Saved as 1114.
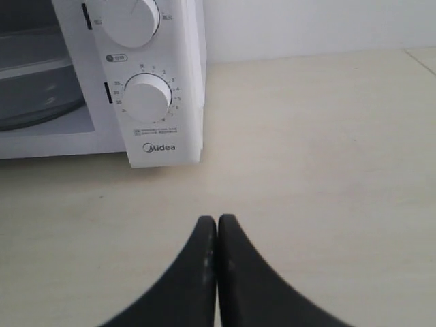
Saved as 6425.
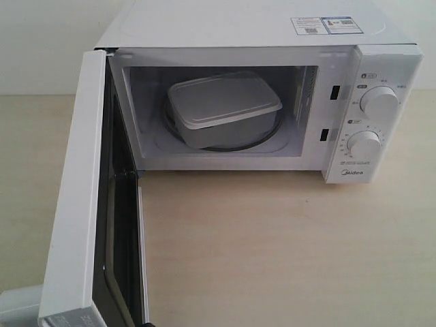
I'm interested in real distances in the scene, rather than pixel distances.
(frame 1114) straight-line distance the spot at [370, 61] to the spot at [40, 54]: 20.8 inches
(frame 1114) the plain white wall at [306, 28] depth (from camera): 24.1 inches
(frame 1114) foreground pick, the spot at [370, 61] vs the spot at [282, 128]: the spot at [282, 128]
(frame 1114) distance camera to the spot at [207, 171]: 15.7 inches
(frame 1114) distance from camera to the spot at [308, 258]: 11.6 inches
